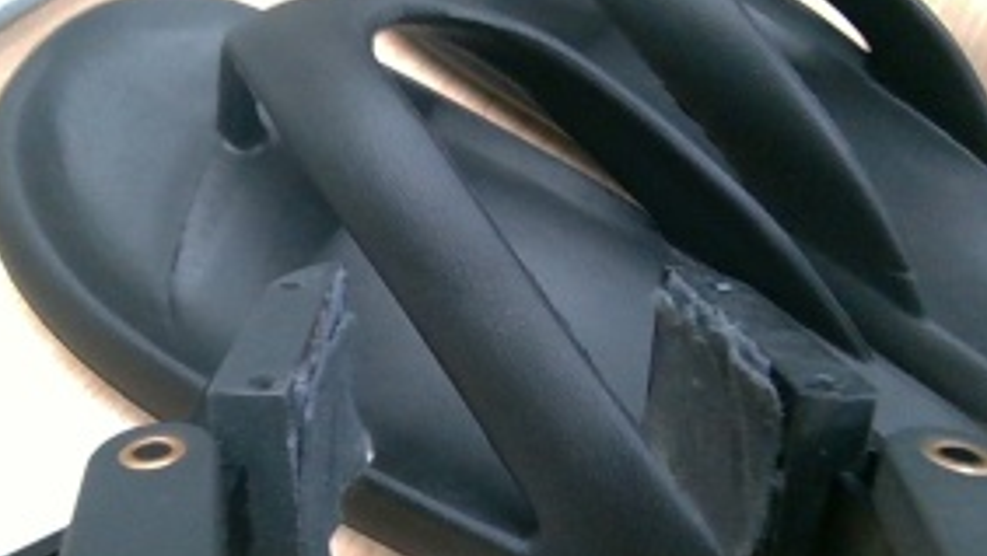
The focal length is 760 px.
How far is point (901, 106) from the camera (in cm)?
26.1
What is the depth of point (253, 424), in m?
0.074
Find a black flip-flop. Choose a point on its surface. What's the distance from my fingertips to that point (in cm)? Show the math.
Where the fingertips would meet: at (496, 358), depth ≈ 11.2 cm
Black flip-flop: at (208, 138), depth ≈ 19.4 cm
Ahead = object depth − fingertip depth = 19.4 − 11.2 = 8.2 cm
Right of the fingertips ≈ -6.6 cm
Down from the fingertips ≈ -5.2 cm
Distance = √(ahead² + right² + down²) = √(8.2² + (-6.6)² + (-5.2)²) = 11.7 cm
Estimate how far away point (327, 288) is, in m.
0.099
